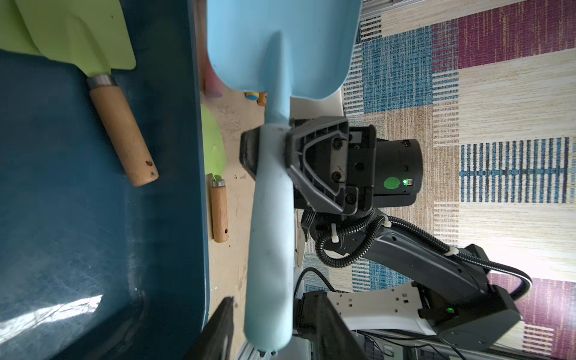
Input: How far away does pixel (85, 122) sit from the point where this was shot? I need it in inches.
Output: about 6.4 in
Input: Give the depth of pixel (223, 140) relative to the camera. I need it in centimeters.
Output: about 32.8 cm
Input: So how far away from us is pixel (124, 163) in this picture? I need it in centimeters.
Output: about 17.2 cm
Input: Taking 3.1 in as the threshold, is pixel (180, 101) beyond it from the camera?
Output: yep
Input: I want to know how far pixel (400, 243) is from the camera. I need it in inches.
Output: about 10.5 in
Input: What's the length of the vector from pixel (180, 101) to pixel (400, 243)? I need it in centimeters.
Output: about 30.6 cm
